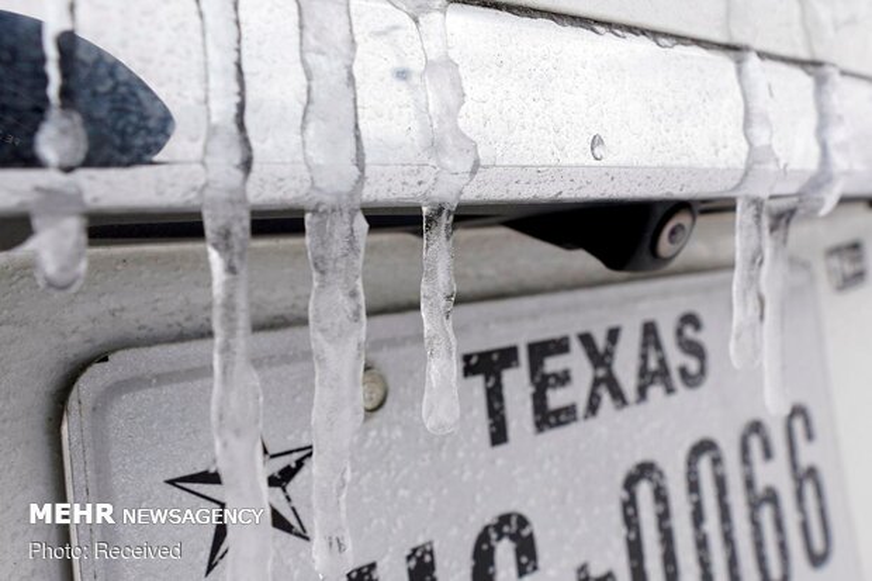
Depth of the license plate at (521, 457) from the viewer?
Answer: roughly 48.7 centimetres
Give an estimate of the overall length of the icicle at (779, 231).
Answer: roughly 12.2 centimetres
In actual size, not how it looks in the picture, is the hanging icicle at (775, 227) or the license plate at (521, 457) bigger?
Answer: the license plate
